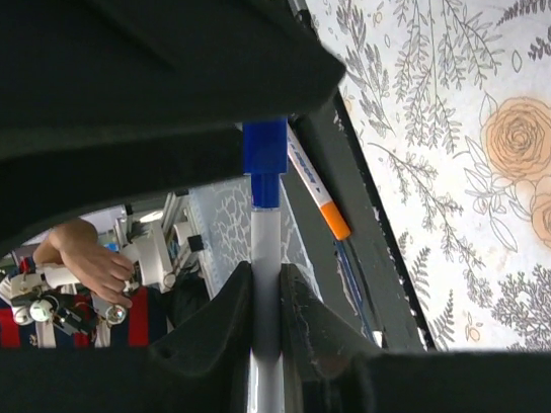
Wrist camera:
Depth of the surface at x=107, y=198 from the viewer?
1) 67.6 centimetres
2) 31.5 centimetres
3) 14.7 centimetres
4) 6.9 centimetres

3) 14.7 centimetres

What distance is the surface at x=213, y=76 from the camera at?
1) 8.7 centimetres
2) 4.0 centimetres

1) 8.7 centimetres

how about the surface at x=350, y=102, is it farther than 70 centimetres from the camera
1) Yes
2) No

2) No

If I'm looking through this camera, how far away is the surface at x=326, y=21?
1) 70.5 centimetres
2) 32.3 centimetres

2) 32.3 centimetres

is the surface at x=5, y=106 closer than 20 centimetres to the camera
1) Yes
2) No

1) Yes

